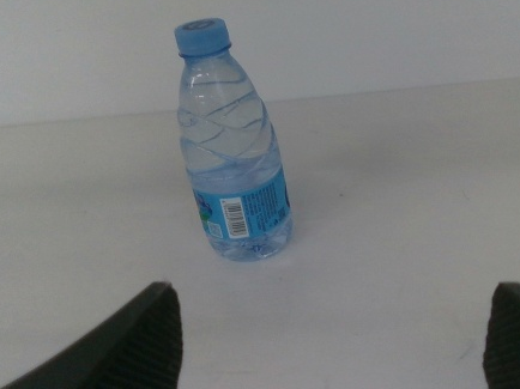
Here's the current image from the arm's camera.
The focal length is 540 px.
Relative to the jaws and in their own frame, the blue cap is seven centimetres left, four centimetres up and twenty-two centimetres forward.
Relative to the gripper, the bottle is on the left.
Along the gripper's pointing direction, the bottle lies ahead of the fingertips by twenty-two centimetres.
